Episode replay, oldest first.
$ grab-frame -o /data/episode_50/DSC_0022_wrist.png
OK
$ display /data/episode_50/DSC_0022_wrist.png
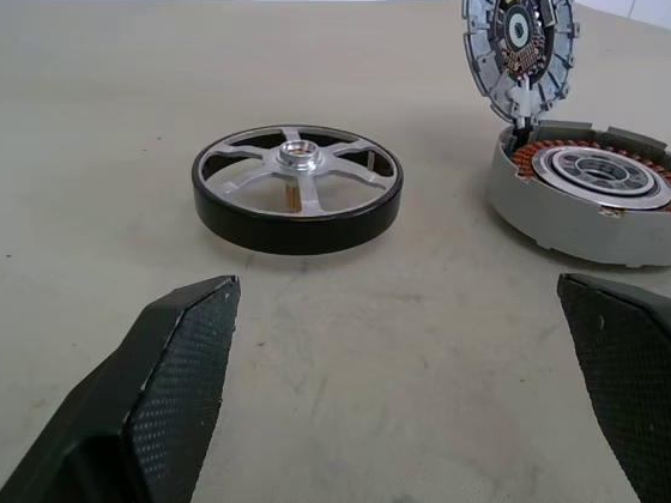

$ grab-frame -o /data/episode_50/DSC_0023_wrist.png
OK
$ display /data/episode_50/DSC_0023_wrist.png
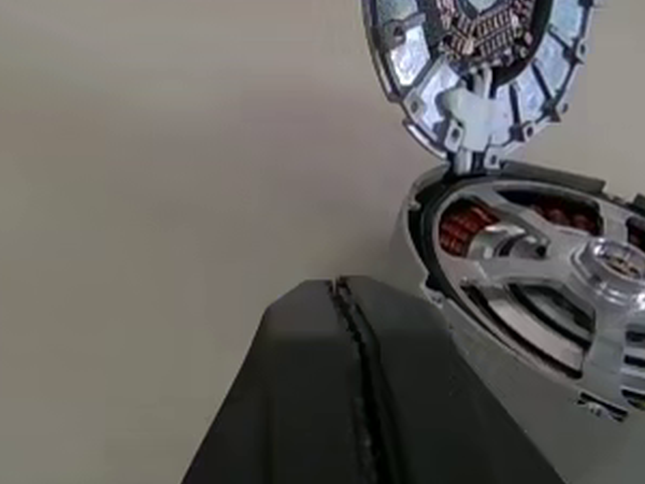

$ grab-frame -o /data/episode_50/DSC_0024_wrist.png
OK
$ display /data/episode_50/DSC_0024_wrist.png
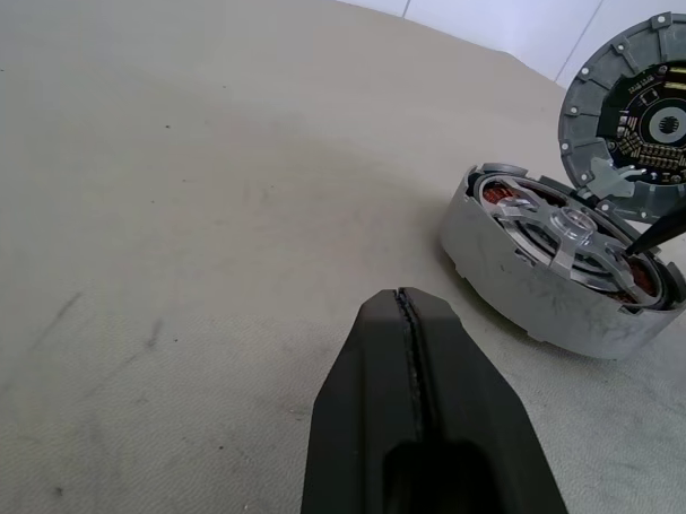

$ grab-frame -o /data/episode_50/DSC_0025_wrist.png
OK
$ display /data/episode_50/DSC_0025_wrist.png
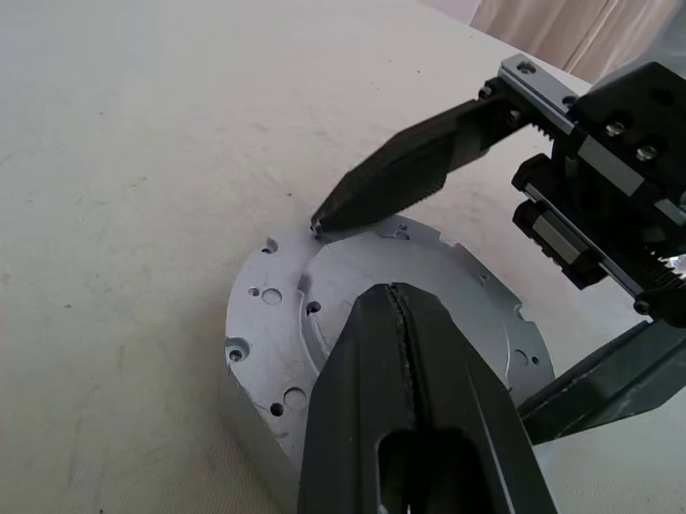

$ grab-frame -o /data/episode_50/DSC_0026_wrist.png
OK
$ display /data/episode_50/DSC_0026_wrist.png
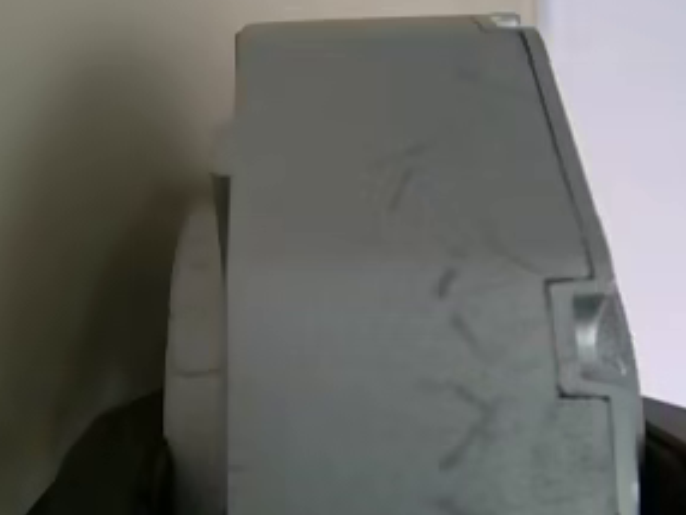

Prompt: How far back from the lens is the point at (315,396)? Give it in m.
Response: about 0.069 m

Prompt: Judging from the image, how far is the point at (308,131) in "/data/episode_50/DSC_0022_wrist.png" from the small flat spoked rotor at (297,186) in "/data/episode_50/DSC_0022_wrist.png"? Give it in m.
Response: about 0.049 m

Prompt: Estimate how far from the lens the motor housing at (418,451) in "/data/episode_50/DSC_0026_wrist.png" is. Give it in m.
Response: about 0.067 m

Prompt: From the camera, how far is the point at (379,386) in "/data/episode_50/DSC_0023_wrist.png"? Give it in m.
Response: about 0.072 m

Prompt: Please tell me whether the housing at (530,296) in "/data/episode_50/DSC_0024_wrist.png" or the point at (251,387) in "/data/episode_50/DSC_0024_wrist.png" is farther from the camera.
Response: the housing at (530,296) in "/data/episode_50/DSC_0024_wrist.png"

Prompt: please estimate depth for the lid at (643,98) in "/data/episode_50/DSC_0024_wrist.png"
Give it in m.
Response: about 0.176 m

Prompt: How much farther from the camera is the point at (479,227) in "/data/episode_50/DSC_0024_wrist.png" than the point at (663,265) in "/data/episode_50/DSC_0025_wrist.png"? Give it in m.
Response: 0.059 m

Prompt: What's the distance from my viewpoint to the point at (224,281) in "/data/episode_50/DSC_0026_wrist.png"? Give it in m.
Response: about 0.080 m

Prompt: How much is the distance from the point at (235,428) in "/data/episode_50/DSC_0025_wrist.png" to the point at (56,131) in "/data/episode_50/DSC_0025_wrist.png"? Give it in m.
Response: about 0.146 m

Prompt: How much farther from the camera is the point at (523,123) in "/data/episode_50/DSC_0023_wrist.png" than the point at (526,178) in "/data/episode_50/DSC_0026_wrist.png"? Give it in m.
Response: 0.133 m

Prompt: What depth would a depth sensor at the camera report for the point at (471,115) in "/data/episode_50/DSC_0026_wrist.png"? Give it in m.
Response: about 0.089 m

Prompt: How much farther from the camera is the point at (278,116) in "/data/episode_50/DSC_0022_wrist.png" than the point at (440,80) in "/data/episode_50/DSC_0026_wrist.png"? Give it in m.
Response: 0.209 m

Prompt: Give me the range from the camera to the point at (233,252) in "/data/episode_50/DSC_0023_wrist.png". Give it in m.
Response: about 0.211 m

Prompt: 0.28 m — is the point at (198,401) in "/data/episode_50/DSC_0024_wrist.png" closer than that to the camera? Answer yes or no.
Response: yes

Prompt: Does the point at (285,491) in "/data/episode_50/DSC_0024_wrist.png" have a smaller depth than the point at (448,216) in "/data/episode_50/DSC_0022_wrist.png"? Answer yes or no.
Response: yes

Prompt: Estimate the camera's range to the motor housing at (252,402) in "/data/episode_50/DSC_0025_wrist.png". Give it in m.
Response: about 0.088 m

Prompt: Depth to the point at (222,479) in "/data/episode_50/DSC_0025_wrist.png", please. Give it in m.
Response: about 0.107 m

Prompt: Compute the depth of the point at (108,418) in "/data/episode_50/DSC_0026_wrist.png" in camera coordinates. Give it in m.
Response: about 0.083 m

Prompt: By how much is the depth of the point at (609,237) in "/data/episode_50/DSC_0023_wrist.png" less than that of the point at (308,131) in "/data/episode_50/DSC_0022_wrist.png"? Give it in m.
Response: 0.036 m

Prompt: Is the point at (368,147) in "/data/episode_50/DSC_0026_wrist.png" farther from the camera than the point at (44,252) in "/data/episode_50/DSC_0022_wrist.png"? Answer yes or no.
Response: no

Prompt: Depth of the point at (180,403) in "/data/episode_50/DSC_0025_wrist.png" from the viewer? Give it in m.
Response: about 0.116 m

